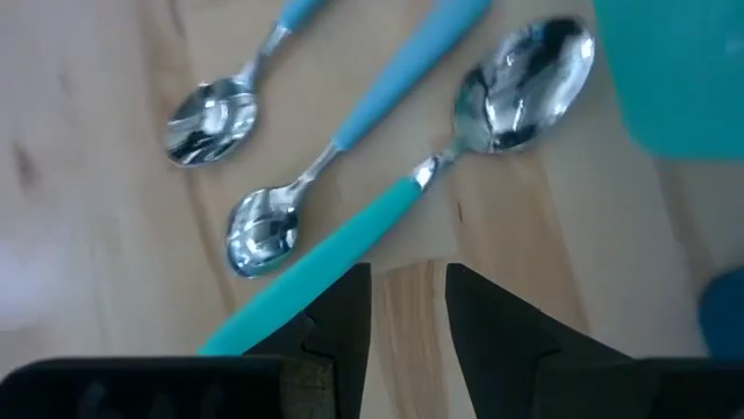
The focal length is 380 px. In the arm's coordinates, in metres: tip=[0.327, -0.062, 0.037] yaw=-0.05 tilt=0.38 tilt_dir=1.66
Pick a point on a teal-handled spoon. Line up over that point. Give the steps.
Teal-handled spoon: pixel (384, 221)
Going straight down, the gripper lands at: (406, 263)
Gap right in the picture ≈ -0.008 m
Gap up in the picture ≈ 0.018 m
Picture right, in the arm's axes = (cos(yaw), sin(yaw)) = (cos(-0.05), sin(-0.05)) = (0.999, -0.050)
Picture up, in the arm's axes = (-sin(yaw), cos(yaw)) = (0.050, 0.999)
Move = gap right · picture right + gap up · picture up = -0.008 · (0.999, -0.050) + 0.018 · (0.050, 0.999) = (-0.007, 0.018) m
Goal = tip + move = (0.327, -0.062) + (-0.007, 0.018) = (0.320, -0.044) m
Distance to move = √((-0.007)² + 0.018²) = 0.019 m
Lined up before the move (within 0.02 m)? 0.019 < 0.02, so yes
